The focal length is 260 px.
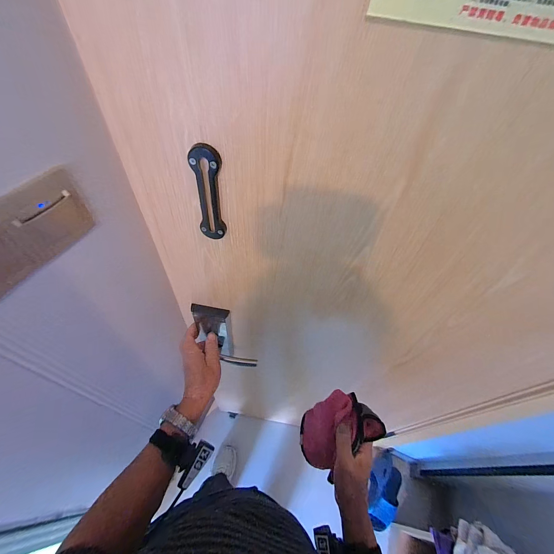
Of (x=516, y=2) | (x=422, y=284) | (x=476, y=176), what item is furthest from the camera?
(x=422, y=284)

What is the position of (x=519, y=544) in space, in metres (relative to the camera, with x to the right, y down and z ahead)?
(0.796, 0.878, 0.869)

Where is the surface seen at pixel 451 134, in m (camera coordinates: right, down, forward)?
(0.149, -0.122, 0.227)

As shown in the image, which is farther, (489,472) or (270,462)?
(270,462)

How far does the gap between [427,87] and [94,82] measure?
0.940 ft

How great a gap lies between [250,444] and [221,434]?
0.15m

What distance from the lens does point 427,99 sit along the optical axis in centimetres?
21.2

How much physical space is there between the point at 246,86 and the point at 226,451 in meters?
1.42

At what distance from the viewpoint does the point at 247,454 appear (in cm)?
122.6

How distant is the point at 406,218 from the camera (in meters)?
0.30

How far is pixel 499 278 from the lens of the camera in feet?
1.16

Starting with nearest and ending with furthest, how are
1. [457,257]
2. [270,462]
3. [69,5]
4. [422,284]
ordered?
1. [69,5]
2. [457,257]
3. [422,284]
4. [270,462]

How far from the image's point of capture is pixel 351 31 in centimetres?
18.6

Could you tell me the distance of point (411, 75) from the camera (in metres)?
0.20

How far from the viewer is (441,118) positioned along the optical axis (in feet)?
0.72

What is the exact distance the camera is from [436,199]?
279 millimetres

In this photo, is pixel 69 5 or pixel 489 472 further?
pixel 489 472

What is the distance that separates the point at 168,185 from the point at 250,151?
116mm

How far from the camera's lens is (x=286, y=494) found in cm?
110.8

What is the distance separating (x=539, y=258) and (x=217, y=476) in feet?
4.44

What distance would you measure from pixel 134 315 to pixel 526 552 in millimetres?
1396

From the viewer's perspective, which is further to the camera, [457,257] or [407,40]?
[457,257]

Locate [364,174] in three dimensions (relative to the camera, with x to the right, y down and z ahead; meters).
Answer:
(0.089, -0.104, 0.268)
